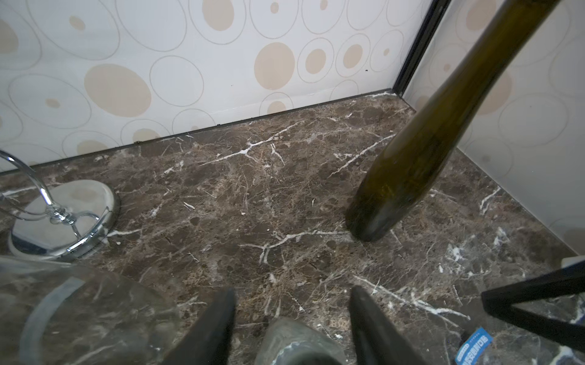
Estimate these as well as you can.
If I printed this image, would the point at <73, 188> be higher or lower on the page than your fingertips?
higher
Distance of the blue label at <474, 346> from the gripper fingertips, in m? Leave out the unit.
0.352
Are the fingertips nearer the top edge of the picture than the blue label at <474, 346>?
yes
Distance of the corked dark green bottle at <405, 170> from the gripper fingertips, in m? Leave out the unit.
0.200
